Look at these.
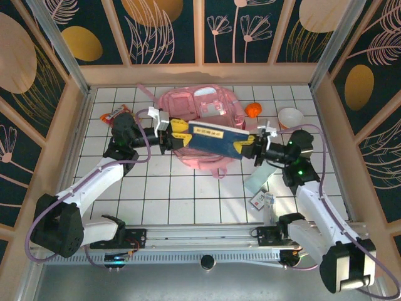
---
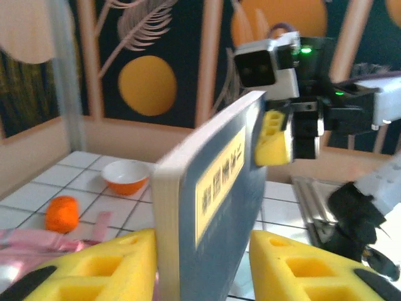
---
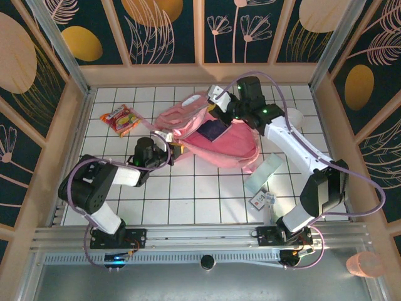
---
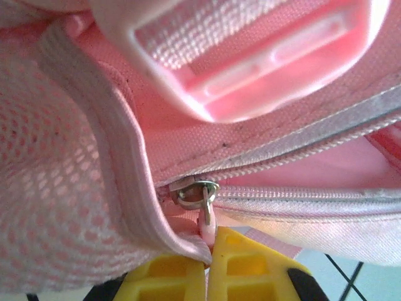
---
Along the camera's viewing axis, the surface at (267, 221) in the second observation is 578 mm out.
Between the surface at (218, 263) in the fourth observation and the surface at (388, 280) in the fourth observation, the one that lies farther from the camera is the surface at (388, 280) in the fourth observation.
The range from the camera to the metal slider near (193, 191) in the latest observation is 84 mm.
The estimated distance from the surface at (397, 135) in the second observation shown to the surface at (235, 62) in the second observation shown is 662 mm.
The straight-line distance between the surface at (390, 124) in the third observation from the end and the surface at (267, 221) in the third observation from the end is 444 mm.
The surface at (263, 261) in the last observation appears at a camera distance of 69 mm.
